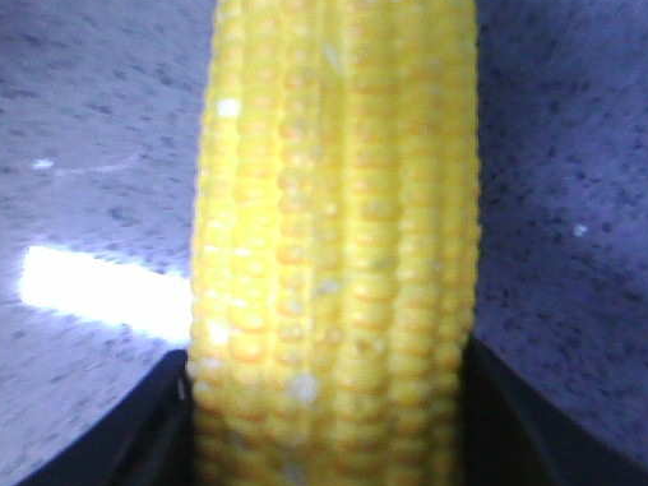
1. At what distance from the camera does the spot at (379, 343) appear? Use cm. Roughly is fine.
approximately 9 cm
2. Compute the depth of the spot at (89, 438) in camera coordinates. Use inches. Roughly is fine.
approximately 3 in
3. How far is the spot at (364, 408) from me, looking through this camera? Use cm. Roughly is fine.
approximately 9 cm
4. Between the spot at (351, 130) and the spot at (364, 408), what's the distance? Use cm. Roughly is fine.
approximately 4 cm
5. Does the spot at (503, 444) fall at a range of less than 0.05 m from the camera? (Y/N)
N
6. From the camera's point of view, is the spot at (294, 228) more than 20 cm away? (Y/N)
N
